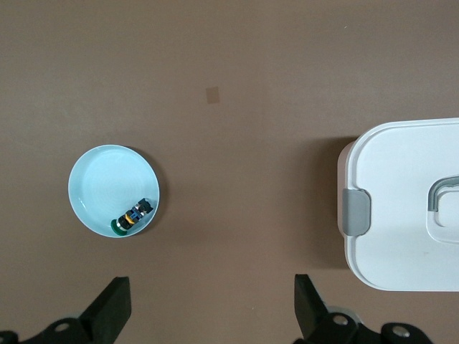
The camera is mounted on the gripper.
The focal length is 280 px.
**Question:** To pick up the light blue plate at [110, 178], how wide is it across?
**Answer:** around 18.5 cm

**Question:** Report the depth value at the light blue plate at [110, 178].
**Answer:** around 55.5 cm

